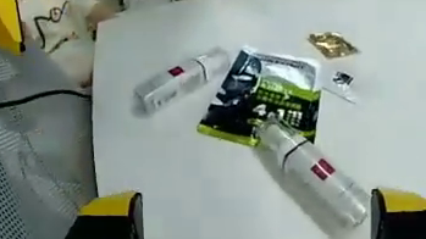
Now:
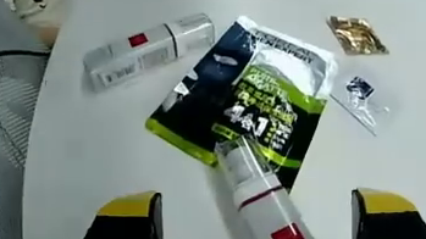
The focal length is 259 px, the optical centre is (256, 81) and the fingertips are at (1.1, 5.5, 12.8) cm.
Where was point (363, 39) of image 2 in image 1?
[337, 46]
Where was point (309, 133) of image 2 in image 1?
[314, 113]
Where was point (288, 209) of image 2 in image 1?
[316, 152]
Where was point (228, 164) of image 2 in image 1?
[269, 135]
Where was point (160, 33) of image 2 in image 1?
[191, 64]
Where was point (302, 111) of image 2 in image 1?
[305, 100]
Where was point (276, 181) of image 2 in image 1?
[303, 138]
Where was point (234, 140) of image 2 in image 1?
[268, 122]
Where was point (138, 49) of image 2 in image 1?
[178, 77]
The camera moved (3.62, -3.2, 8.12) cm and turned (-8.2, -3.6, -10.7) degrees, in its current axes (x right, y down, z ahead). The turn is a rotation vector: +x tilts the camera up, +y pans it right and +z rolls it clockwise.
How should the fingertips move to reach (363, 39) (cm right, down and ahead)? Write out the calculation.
In image 1: (337, 46)
Lens distortion: too large to triangulate
Depth by eye ≈ 29.1 cm
Right of the camera ≈ 12.9 cm
Down from the camera ≈ -5.0 cm
From the fingertips = (right, down, depth) - fingertips = (12.9, -5.0, 29.1) - (1.1, 5.5, 12.8) = (11.8, -10.5, 16.3) cm
Between the fingers? no
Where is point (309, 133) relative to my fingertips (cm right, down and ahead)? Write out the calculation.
In image 1: (314, 113)
Lens distortion: small
Without the rotation = (314, 113) rotated by (8.2, 3.6, 10.7) degrees = (327, 88)
Parallax in y = 88 - 133 = -45 px
Pixels from centre = 88 - 81 = 7 px
Depth = (focal length · move down - pixels from centre · move ahead) / parallax = (259 · (-3.2) - 7 · 8.12) / (-45) = (-828.8 - 56.84) / (-45) = -885.64 / (-45) = 19.7 cm
Right of the camera ≈ 4.2 cm
Down from the camera ≈ 4.1 cm
From the fingertips = (right, down, depth) - fingertips = (4.2, 4.1, 19.7) - (1.1, 5.5, 12.8) = (3.1, -1.4, 6.9) cm
Between the fingers? no
